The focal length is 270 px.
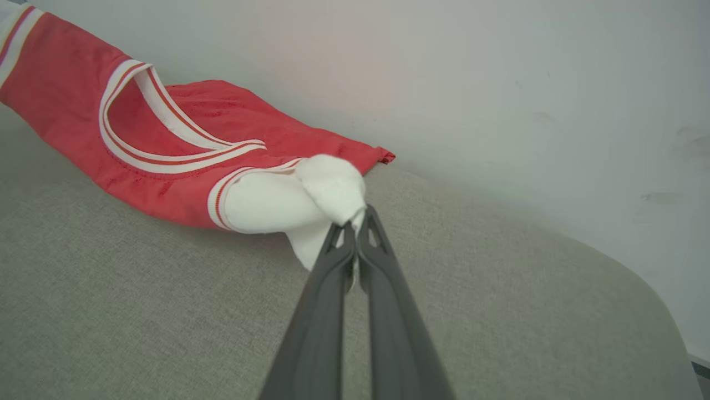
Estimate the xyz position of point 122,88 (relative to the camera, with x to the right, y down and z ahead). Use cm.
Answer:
(-22.5, -10.6, 25.4)

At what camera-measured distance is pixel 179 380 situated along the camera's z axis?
0.555ft

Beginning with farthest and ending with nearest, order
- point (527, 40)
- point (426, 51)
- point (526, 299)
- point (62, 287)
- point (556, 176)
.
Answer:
point (556, 176), point (426, 51), point (527, 40), point (526, 299), point (62, 287)

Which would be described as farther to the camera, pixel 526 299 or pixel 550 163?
pixel 550 163

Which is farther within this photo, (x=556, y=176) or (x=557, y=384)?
(x=556, y=176)

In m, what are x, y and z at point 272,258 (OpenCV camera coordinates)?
(-0.070, 0.052, 0.234)

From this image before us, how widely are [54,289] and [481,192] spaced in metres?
0.55

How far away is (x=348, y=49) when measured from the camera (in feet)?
1.35

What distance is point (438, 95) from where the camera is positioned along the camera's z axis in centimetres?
40.8

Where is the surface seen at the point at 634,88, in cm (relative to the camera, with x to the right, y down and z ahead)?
(34.6, -13.3, 31.3)

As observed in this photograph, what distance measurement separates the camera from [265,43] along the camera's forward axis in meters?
0.45

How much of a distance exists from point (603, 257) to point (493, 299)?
209mm

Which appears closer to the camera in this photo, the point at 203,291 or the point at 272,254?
the point at 203,291

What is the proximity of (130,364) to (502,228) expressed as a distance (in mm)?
363

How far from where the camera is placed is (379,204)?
302mm

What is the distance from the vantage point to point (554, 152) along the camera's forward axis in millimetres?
401

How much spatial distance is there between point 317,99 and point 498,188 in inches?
14.17

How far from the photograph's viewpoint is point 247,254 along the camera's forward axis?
23.2 centimetres

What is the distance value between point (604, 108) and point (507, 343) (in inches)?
13.08

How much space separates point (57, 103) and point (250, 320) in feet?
0.88

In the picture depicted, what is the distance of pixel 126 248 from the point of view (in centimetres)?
21.7

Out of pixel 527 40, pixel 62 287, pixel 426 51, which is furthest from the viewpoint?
pixel 426 51

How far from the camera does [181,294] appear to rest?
7.94 inches
